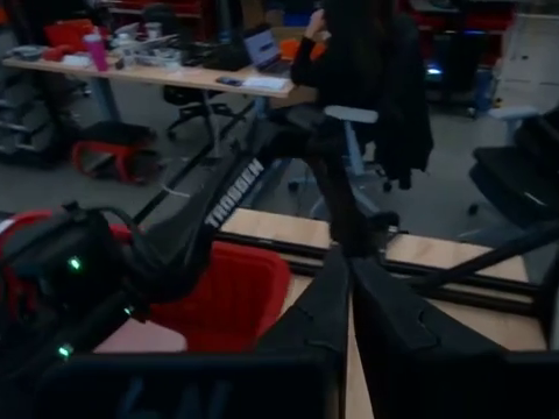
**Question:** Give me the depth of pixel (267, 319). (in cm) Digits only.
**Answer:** 47.7

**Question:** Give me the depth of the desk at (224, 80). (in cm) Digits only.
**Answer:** 201.0

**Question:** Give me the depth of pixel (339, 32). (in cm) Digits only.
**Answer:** 171.7

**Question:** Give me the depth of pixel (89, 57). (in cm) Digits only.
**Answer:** 232.3

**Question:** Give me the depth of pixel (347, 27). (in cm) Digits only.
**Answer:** 170.4

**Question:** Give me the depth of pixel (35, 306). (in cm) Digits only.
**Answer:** 34.7

